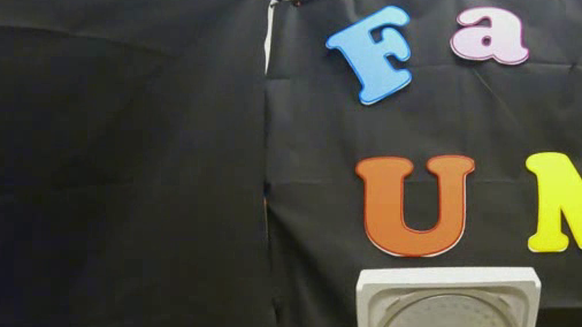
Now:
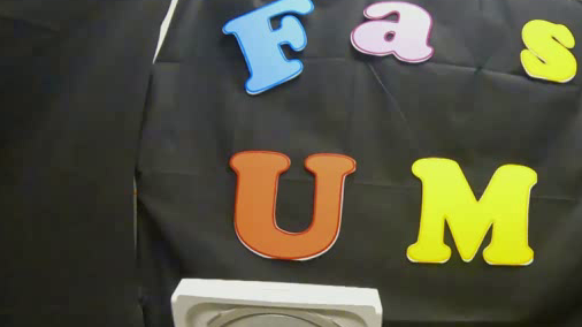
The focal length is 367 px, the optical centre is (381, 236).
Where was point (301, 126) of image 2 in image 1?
[419, 131]
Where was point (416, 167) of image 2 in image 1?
[530, 162]
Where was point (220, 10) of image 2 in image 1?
[318, 26]
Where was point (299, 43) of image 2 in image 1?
[403, 53]
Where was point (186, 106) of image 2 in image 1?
[304, 119]
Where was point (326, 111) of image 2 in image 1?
[439, 115]
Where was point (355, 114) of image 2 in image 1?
[467, 117]
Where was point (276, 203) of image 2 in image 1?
[403, 204]
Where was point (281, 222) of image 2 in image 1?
[409, 222]
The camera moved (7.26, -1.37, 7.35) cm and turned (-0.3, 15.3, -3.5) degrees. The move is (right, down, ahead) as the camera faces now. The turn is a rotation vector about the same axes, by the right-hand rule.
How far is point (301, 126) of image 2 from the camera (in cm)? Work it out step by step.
Match in image 1: (419, 131)
Lens distortion: too large to triangulate
Depth ≈ 91.1 cm
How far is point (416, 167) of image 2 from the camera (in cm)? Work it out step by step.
Match in image 1: (530, 162)
Lens distortion: too large to triangulate
Depth ≈ 90.9 cm
